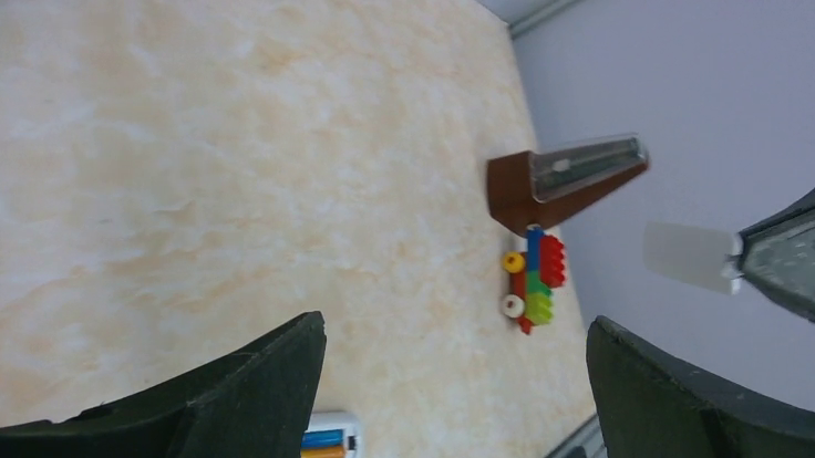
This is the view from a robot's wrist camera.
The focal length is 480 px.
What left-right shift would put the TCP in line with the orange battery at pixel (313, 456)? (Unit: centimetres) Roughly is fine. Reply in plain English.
The arm's lateral step to align the jaws with the orange battery at pixel (313, 456) is 9 centimetres to the left.
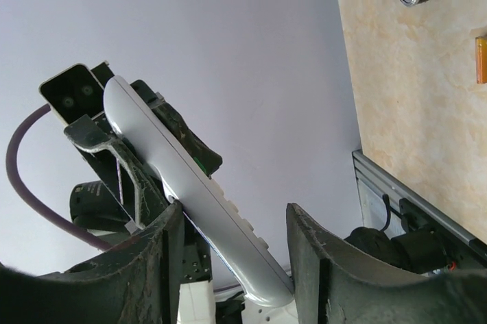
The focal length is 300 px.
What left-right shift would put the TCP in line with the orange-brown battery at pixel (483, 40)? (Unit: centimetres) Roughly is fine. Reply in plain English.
The arm's lateral step to align the jaws with the orange-brown battery at pixel (483, 40) is 22 centimetres to the right.
